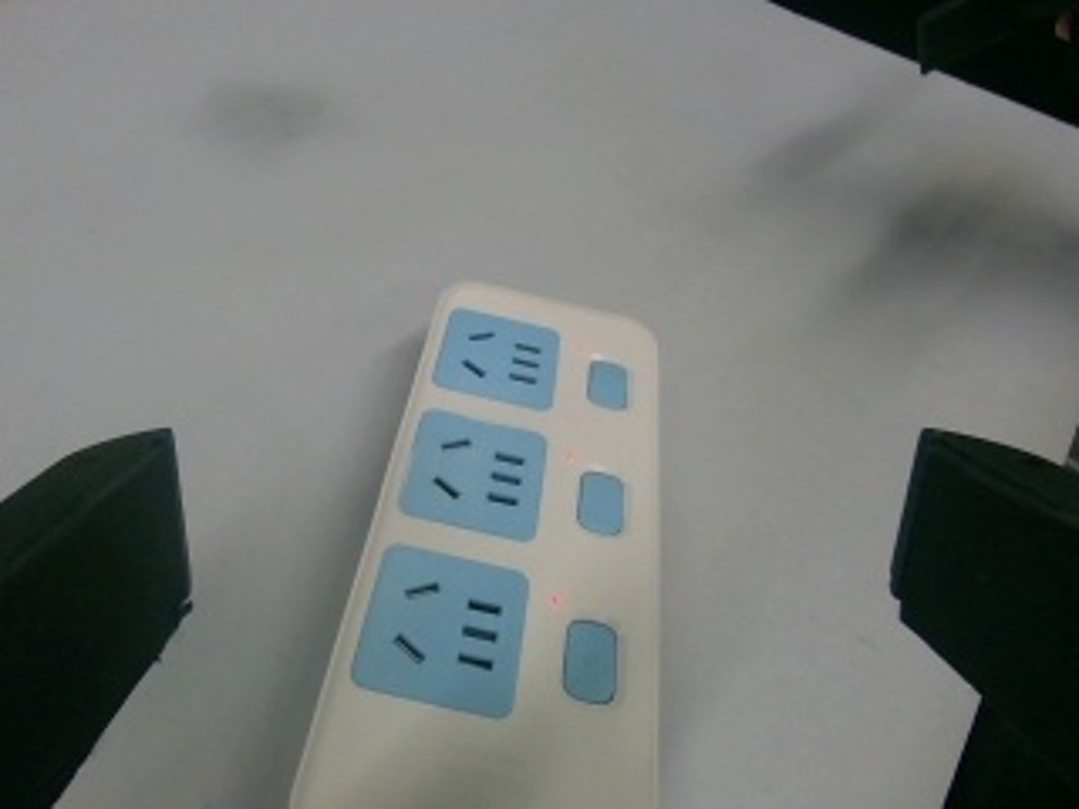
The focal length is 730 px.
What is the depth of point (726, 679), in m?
0.192
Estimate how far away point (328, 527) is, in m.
0.205
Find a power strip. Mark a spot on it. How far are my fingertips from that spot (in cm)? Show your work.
Where the fingertips would meet: at (534, 453), depth ≈ 11.4 cm
Power strip: at (490, 702), depth ≈ 15.1 cm
Forward = object depth - fingertip depth = 15.1 - 11.4 = 3.7 cm
Right of the fingertips ≈ -0.6 cm
Down from the fingertips ≈ 5.4 cm
Distance = √(forward² + right² + down²) = √(3.7² + (-0.6)² + 5.4²) = 6.6 cm
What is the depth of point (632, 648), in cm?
16.3
